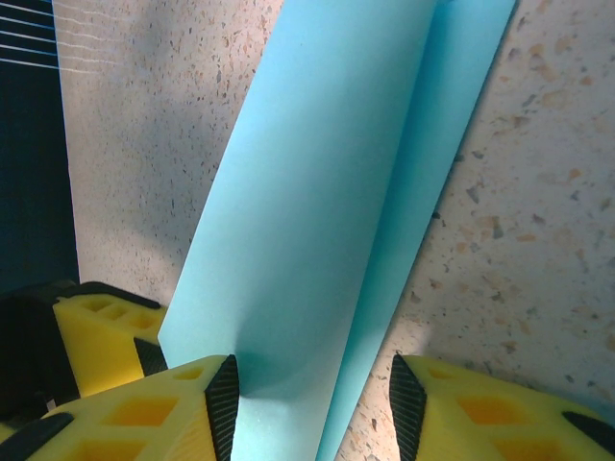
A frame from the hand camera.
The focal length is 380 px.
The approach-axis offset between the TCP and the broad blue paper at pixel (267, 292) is 2 cm.
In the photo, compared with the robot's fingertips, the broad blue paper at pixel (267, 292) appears higher.
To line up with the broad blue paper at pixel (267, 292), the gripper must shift left.
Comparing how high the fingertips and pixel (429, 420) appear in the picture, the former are higher.
